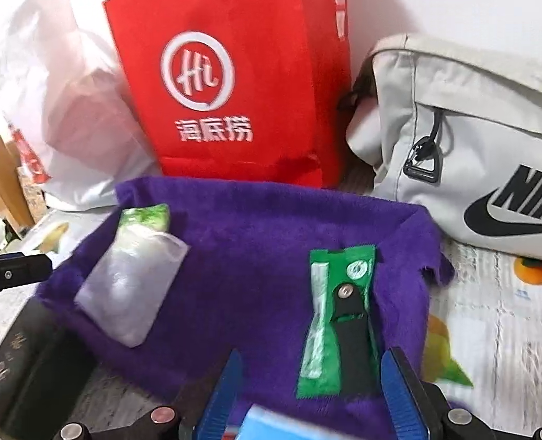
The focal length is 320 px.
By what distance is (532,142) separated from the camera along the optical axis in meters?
0.188

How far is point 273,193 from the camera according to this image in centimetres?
32.3

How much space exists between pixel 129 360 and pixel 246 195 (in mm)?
198

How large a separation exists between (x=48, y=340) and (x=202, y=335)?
0.131m

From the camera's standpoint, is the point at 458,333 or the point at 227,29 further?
the point at 227,29

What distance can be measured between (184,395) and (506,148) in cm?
26.4

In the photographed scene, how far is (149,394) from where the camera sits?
0.696ft

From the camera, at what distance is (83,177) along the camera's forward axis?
1.247 feet

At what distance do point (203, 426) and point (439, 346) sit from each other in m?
0.199

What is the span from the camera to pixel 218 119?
1.035 ft

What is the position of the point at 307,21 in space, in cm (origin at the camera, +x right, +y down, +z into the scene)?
(2.4, -16.4, 22.7)

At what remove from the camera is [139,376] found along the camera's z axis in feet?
0.642

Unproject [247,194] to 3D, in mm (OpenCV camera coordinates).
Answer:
(-24, -26, 335)

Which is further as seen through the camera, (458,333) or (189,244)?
(189,244)

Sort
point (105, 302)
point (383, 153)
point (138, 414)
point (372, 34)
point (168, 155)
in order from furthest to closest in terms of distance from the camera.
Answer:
point (168, 155) > point (372, 34) > point (383, 153) > point (105, 302) > point (138, 414)

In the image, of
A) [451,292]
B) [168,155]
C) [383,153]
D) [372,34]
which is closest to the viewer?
[451,292]

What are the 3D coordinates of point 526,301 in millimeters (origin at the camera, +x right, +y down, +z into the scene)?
(221, 63, 209)

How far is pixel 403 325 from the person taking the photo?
0.191 meters

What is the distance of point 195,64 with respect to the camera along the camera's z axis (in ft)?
0.927

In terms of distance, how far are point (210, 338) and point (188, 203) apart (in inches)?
6.88

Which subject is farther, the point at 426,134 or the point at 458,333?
the point at 426,134

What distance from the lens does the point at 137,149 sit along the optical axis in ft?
1.343

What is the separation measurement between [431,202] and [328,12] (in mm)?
200
